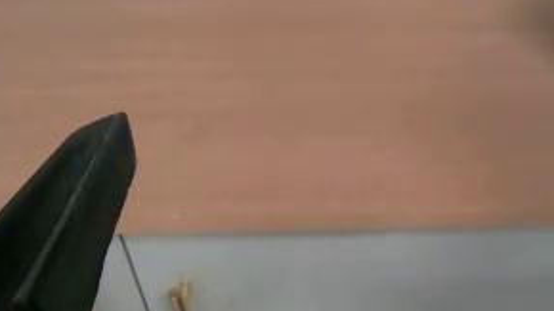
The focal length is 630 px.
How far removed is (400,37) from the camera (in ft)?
1.939

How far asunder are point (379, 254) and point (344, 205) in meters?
0.044

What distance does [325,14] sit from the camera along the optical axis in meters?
0.632

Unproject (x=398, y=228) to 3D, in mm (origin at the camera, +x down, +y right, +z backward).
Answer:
(49, 83, -418)

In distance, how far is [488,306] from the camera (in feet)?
1.627

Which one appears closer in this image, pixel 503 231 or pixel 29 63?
pixel 503 231

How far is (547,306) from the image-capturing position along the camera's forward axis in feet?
1.631

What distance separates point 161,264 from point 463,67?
0.314 meters

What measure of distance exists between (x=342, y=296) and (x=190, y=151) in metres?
0.165

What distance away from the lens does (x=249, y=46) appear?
0.594 m

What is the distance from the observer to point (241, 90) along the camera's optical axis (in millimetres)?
543

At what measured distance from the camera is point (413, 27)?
605 mm

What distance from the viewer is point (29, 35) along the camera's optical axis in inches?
25.09

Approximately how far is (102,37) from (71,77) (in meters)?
0.070

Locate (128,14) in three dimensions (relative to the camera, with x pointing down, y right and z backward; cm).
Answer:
(-14.7, -15.3, -65.5)

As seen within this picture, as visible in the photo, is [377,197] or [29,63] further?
[29,63]

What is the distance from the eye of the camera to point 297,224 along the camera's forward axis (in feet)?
1.389

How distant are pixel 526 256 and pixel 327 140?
173mm

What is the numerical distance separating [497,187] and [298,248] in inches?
5.91

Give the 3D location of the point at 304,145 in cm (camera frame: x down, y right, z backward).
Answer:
(-0.8, 2.2, -48.4)

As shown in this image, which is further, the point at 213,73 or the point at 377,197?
the point at 213,73
